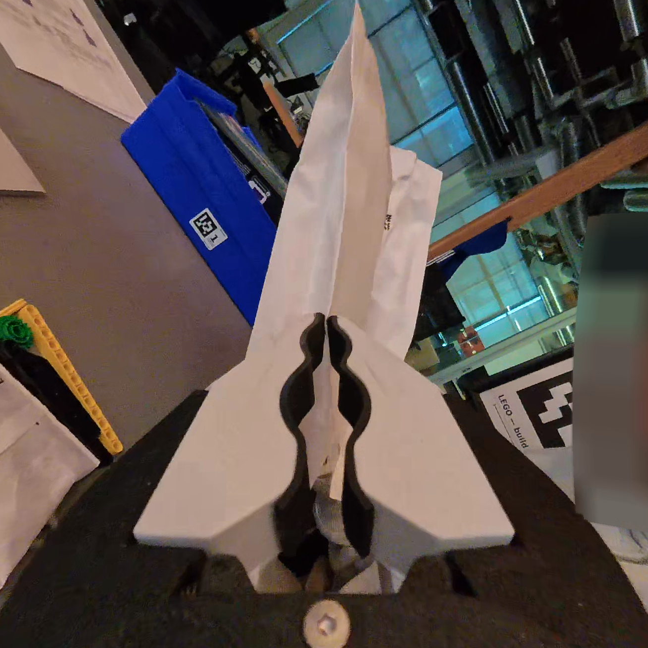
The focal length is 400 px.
**Question:** how far between point 165,228 and the blue bin located at 207,197
**Answer:** Roughly 6.0 centimetres

**Question:** does the blue bin located at 207,197 sit further than 80 centimetres away from the lens
Yes or no?
**Answer:** No

**Question:** Who is nearer to the camera, point 382,226 or the yellow beam located at 75,383?
**Answer:** Point 382,226

**Question:** How far away from the viewer does the white paper bag located at 341,207 sit?
**Answer:** Roughly 14.7 centimetres

**Question:** Would you say point 88,306 sits under 20 centimetres away from the camera? Yes or no?
**Answer:** No

**Question:** between point 554,72 and point 441,248 which is further from camera
**Answer:** Point 554,72

**Question:** How far off is point 503,221 from whoever took this picture?
**Answer:** Roughly 275.3 centimetres

**Question:** Report the depth value at point 165,228.
**Answer:** Roughly 46.4 centimetres

